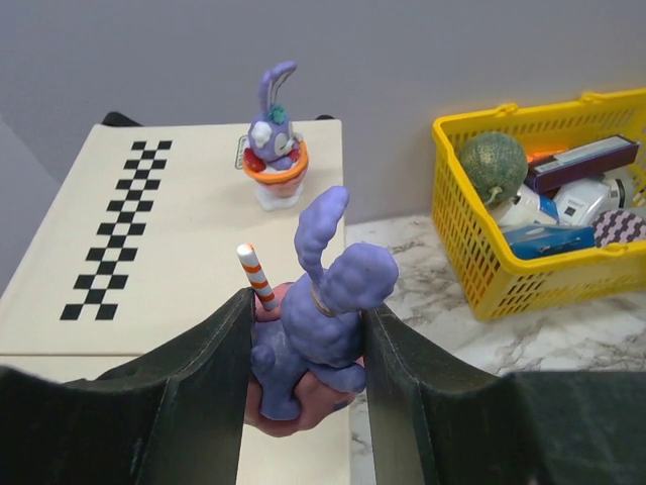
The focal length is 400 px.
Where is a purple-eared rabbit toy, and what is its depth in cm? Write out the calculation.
Position in the image: (273, 136)
Opposite edges: (270, 70), (277, 169)
Span in the image = √((277 - 270)² + (169 - 70)²) = 99 px
Real span ≈ 6.6 cm
Depth = focal length × real span / span in the image = 400 × 6.6 / 99 = 26.7 cm
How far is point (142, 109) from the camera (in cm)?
57.1
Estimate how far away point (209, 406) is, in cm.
8.3
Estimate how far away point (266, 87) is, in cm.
23.9
